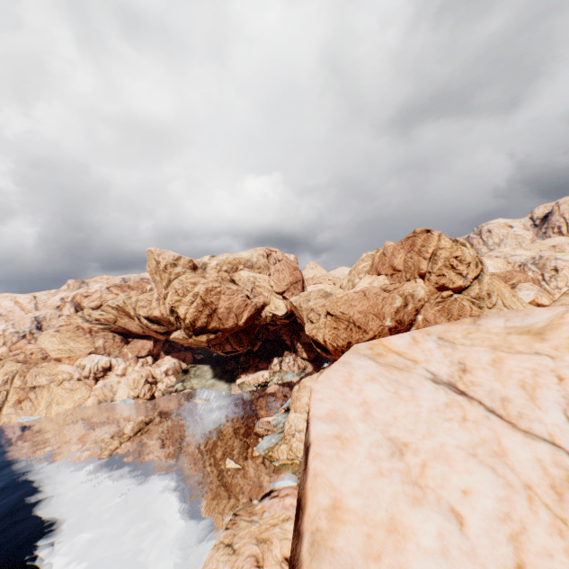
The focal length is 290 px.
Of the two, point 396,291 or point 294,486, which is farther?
point 396,291

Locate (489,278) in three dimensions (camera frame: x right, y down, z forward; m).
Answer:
(45.81, -1.26, 64.16)

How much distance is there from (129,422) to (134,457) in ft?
40.7

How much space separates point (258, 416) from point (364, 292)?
37.9m

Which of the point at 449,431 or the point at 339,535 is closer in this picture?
the point at 339,535

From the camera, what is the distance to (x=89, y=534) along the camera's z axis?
38.2m

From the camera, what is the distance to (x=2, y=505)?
151 feet

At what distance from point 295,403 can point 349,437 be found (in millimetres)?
57183

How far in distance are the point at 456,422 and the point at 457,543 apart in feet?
6.18

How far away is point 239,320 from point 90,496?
4266cm

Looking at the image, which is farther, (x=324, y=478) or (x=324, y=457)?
(x=324, y=457)

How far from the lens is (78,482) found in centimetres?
5001

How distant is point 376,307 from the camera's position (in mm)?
57474

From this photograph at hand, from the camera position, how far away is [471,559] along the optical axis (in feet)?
11.9

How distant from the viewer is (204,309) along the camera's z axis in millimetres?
72081

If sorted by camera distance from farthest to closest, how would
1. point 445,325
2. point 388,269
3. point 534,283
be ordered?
point 534,283 → point 388,269 → point 445,325

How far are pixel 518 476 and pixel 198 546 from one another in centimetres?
4387

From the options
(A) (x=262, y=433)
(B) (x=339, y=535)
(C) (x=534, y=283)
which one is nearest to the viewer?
(B) (x=339, y=535)

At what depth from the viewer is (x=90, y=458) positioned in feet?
188

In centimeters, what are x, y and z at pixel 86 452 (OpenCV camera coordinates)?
(-4119, 3518, 5992)

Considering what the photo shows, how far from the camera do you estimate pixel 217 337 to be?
248 feet

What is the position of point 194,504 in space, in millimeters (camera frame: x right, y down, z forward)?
(-12955, 31890, 41438)

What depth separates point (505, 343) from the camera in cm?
688
